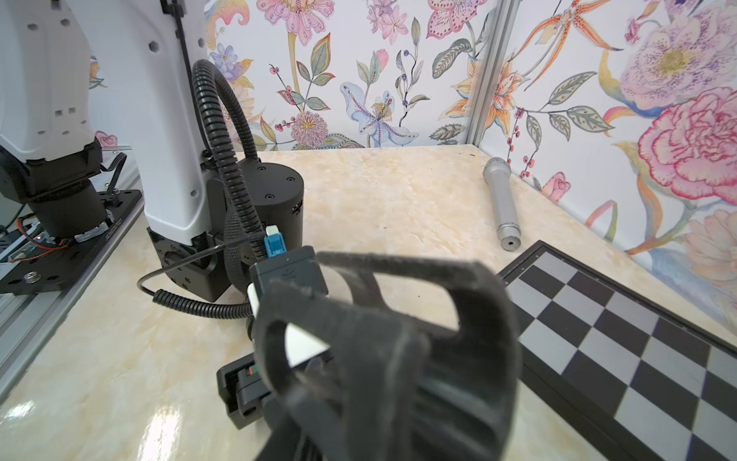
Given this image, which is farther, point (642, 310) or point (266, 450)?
point (642, 310)

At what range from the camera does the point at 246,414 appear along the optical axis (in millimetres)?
166

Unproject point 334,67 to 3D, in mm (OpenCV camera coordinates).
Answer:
(-77, -341, 598)

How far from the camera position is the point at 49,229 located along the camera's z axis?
12.62 inches

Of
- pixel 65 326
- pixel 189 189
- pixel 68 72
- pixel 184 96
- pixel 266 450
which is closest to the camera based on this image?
pixel 266 450

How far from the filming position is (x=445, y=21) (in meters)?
0.594

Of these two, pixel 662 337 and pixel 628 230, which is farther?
pixel 628 230

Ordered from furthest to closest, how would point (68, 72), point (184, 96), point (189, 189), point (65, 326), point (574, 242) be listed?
point (574, 242)
point (65, 326)
point (68, 72)
point (189, 189)
point (184, 96)

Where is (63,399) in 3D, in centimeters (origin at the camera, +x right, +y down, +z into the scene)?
(-25.2, 13.0, 22.2)

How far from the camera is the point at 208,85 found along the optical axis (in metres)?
0.139

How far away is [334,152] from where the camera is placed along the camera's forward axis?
24.76 inches

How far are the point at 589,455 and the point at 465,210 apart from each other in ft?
1.034

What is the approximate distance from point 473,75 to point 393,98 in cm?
20.7

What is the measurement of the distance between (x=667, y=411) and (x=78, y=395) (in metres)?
0.464

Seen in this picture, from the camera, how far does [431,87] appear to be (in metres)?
0.668

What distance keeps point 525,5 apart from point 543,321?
0.610 metres

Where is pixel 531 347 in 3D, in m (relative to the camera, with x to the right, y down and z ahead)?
(0.141, 0.094, 0.247)

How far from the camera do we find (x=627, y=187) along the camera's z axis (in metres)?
0.431

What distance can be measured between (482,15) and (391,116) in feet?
0.906

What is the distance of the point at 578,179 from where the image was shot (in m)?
0.502

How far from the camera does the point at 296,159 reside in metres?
0.592

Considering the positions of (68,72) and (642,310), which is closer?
(68,72)

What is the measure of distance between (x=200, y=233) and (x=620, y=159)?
57.8 centimetres
